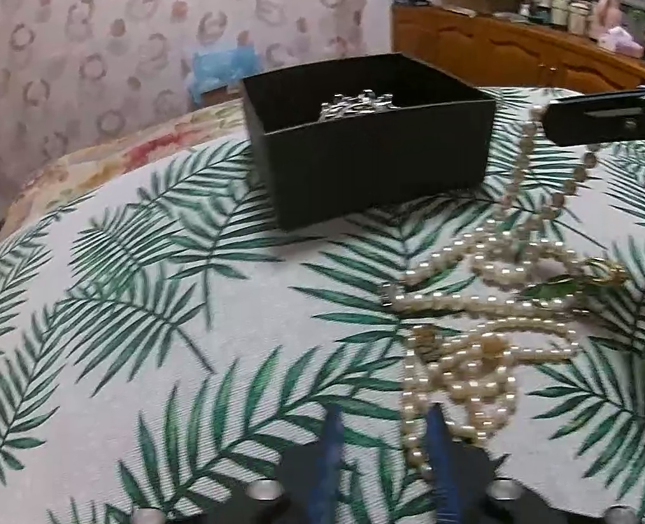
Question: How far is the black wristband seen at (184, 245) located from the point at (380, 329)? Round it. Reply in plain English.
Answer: I don't see any black wristband in this image.

Question: Can you estimate how far the point at (377, 396) is from the point at (277, 90)? No need to be exact. Reply in plain English.
Answer: Estimated: 231 mm.

Question: Order the point at (293, 512) and the point at (639, 402) by distance to the camera: which is closest? Reply in plain English.
Answer: The point at (293, 512) is in front.

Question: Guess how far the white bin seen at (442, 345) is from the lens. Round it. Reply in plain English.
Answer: I can't find the white bin in this picture.

Question: Give a pixel on a wooden sideboard, and its distance along the optical axis in millimetres.
Answer: (513, 44), 1317 mm

